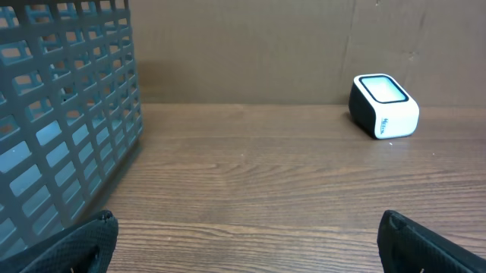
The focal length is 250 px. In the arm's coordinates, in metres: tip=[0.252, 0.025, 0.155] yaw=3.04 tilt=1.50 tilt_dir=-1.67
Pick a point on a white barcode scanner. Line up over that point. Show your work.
White barcode scanner: at (383, 108)
Going straight down, the gripper lands: below the image
Gap right in the image ≈ 0.249 m
Gap up in the image ≈ 0.342 m
Image right, in the arm's axes = (cos(yaw), sin(yaw)) = (cos(3.04), sin(3.04)) = (-0.995, 0.101)
Image up, in the arm's axes = (-sin(yaw), cos(yaw)) = (-0.101, -0.995)
Move = gap right × image right + gap up × image up = 0.249 × (-0.995, 0.101) + 0.342 × (-0.101, -0.995) = (-0.282, -0.315) m
Target = tip + move = (0.252, 0.025) + (-0.282, -0.315) = (-0.030, -0.290) m
Distance to move = √((-0.282)² + (-0.315)²) = 0.423 m
Lined up to begin with (within 0.02 m)? 0.423 ≥ 0.02, so no
